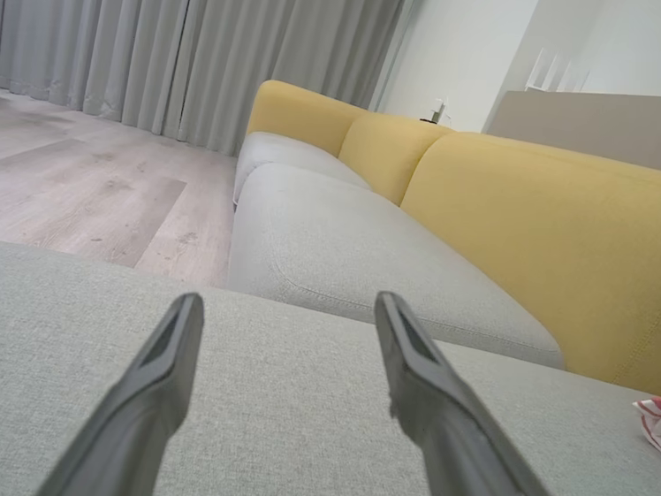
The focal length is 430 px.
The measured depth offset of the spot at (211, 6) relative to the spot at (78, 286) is 2.89 m.
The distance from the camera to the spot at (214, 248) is 1.55 m.
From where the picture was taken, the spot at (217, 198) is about 2.21 m away.
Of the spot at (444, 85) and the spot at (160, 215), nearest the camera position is the spot at (160, 215).
